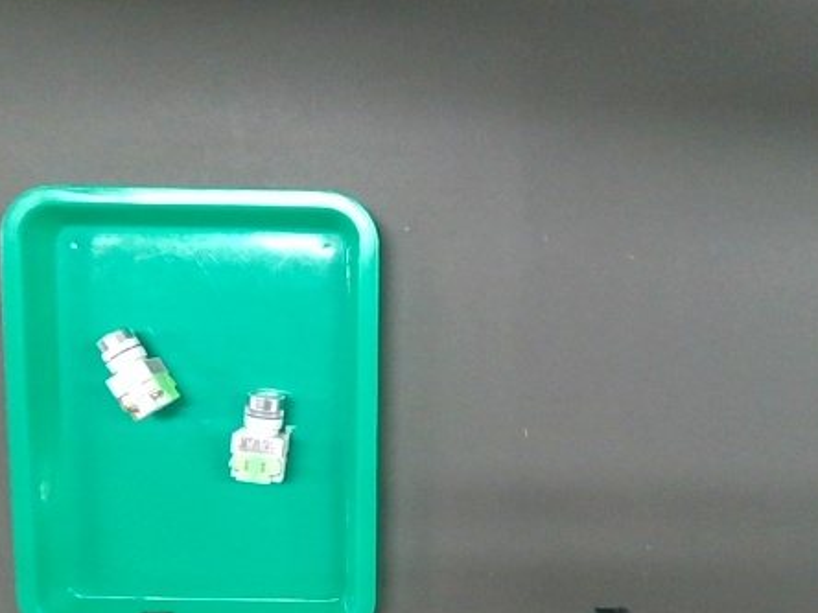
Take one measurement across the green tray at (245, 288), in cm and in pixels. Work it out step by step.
Actual size ≈ 26.2 cm
Opposite edges: (7, 414), (376, 418)
Size in the image = √((376 - 7)² + (418 - 414)²) = 369 px
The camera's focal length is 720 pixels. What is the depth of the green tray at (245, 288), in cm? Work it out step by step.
Depth = focal length · actual size / size in the image = 720 · 26.2 / 369 = 51.1 cm
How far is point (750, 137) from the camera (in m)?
0.52
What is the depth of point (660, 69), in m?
0.52
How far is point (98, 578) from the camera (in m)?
0.55
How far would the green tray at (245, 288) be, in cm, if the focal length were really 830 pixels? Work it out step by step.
Depth = focal length · actual size / size in the image = 830 · 26.2 / 369 = 58.9 cm
